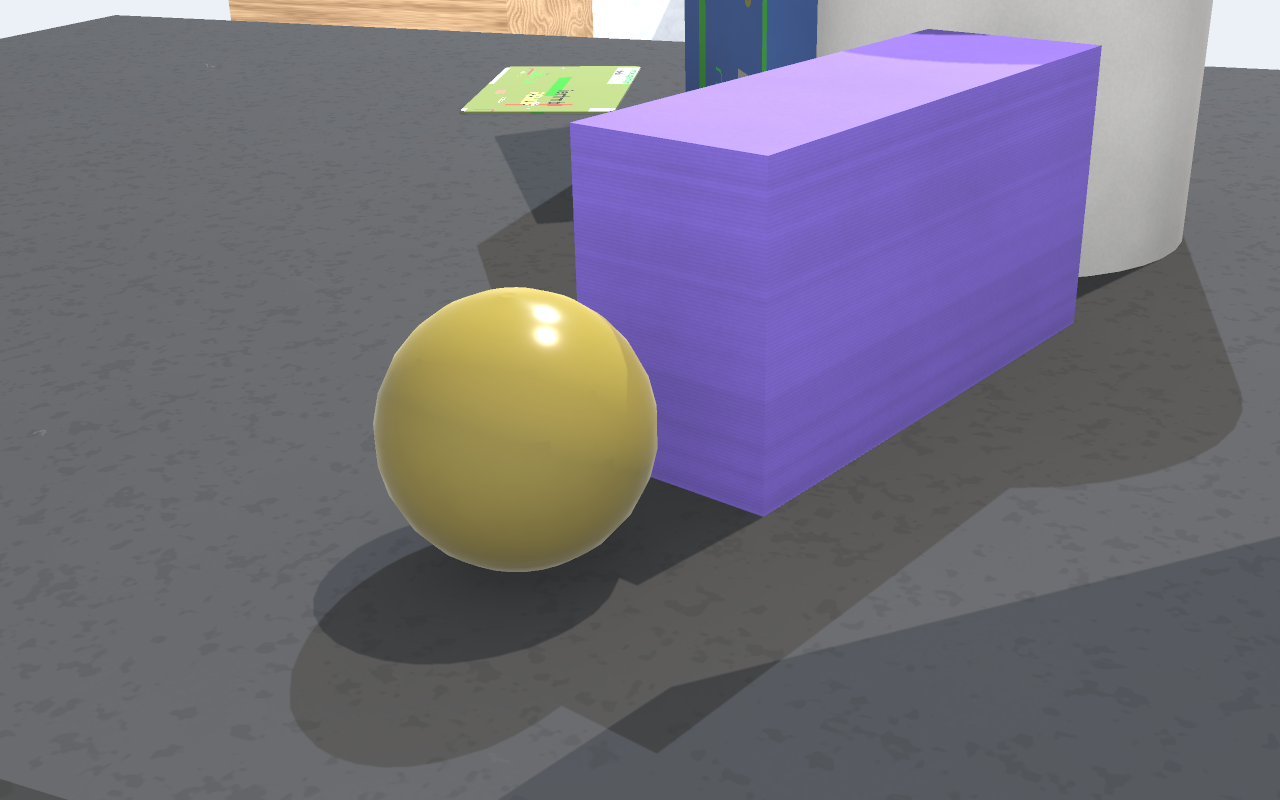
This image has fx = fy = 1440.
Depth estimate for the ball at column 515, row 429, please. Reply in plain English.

183 millimetres, roughly.

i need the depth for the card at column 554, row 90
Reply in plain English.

I'd say 529 millimetres.

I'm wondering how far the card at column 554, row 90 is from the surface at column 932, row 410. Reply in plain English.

~308 millimetres

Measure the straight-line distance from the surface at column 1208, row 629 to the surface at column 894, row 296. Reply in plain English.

Around 74 millimetres.

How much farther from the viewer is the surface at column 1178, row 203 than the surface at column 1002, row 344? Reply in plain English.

Estimated 61 millimetres.

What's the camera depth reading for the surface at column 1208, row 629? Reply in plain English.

188 millimetres, roughly.

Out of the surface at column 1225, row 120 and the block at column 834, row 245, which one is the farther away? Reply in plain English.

I think the surface at column 1225, row 120.

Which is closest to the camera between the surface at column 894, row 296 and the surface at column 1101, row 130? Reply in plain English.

The surface at column 894, row 296 sits closer.

